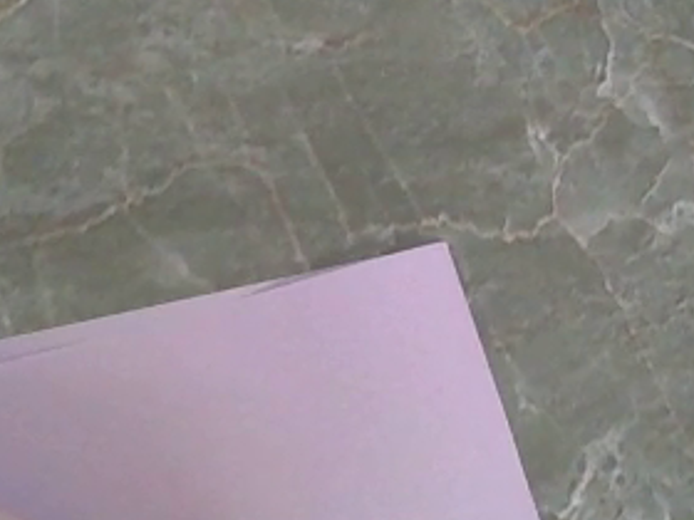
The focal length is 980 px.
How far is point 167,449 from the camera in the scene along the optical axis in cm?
9.5

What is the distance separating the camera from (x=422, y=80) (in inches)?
4.93

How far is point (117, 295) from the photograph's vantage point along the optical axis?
9.6 centimetres

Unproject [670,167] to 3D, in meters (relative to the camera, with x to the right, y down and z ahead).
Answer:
(0.048, -0.014, 0.148)

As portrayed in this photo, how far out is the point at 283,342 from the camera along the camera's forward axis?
0.105m

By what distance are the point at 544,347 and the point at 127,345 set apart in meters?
0.055

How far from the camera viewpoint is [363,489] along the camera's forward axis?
0.106 m

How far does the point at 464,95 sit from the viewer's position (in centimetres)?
12.9

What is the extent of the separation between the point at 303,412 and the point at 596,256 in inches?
2.04

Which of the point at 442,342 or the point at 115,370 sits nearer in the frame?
the point at 115,370

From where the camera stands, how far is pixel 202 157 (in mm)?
105

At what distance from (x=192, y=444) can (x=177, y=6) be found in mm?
48

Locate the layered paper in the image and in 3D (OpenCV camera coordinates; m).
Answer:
[164,471], at (-0.018, 0.021, 0.094)

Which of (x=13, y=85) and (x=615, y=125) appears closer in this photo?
(x=13, y=85)

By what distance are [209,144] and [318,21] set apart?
0.024m

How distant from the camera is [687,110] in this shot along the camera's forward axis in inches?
6.05

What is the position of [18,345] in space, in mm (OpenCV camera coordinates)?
(-31, 8, 90)

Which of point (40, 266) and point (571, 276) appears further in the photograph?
point (571, 276)
